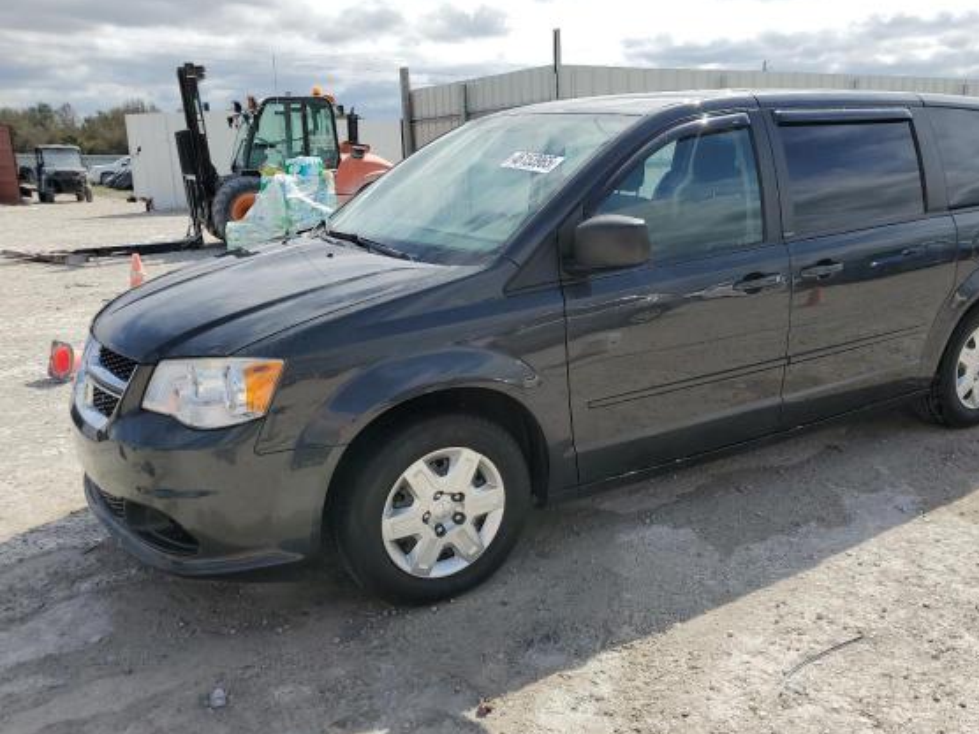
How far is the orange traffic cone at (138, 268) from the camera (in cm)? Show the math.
Edge pixels: (137, 253), (137, 286)
Actual span ≈ 28.8 cm
Apparent span = 286 - 253 = 33 px
Focal length ≈ 900 px
Depth = focal length × actual span / apparent span = 900 × 28.8 / 33 = 785.5 cm
